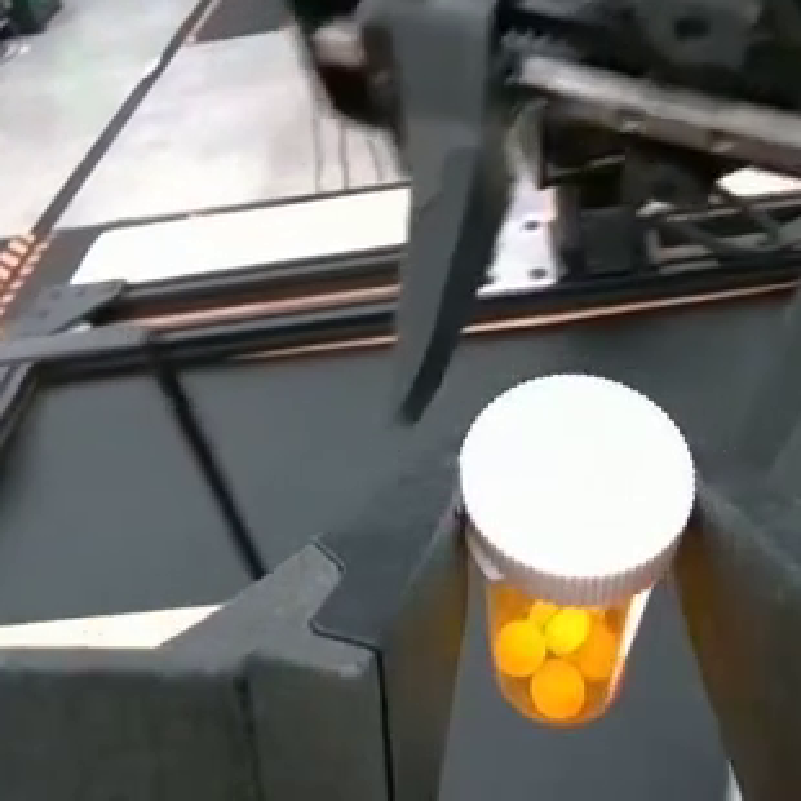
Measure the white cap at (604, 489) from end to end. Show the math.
Physical span ≈ 2.5 cm
Edge pixels: (463, 489), (693, 489)
Span in the image = 693 − 463 = 230 px
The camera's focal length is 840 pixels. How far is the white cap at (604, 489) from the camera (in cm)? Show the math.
Depth = focal length × physical span / span in the image = 840 × 2.5 / 230 = 9.1 cm
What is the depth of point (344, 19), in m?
0.18
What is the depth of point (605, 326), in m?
0.49
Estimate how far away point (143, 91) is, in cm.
332.2
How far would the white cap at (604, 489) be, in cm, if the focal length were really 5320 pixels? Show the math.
Depth = focal length × physical span / span in the image = 5320 × 2.5 / 230 = 57.8 cm
